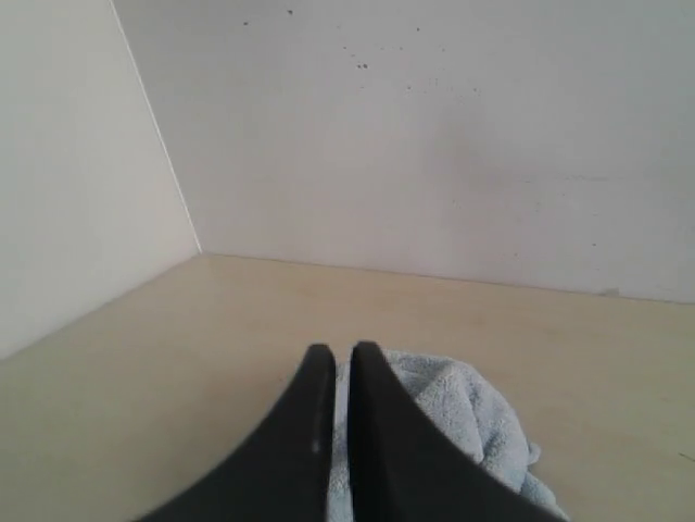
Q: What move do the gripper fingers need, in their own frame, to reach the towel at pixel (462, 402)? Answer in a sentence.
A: 3.5in to the right, 7.2in down and 9.1in forward to get there.
